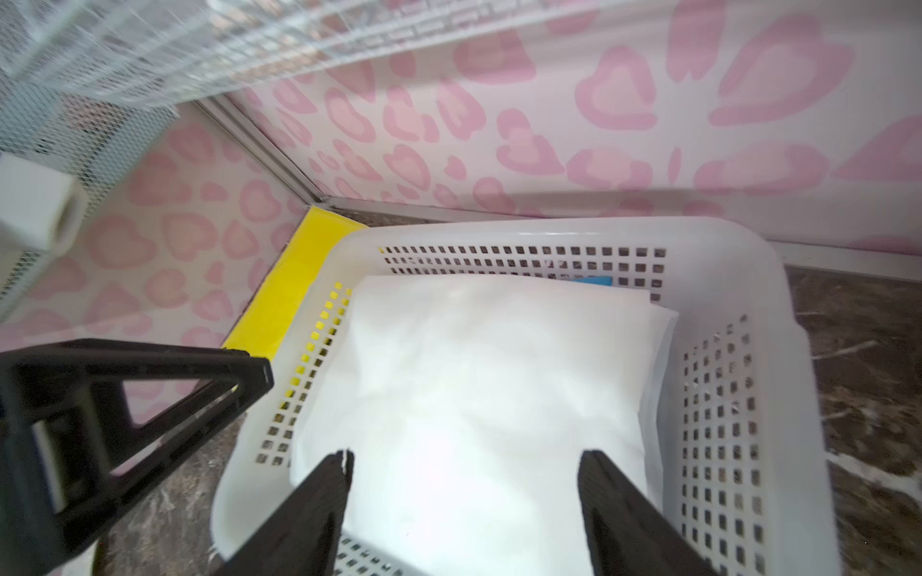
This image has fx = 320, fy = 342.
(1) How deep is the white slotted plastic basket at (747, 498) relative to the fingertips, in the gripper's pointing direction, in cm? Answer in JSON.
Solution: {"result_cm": 3.1}
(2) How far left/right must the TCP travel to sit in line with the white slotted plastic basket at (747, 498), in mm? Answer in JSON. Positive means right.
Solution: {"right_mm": 133}
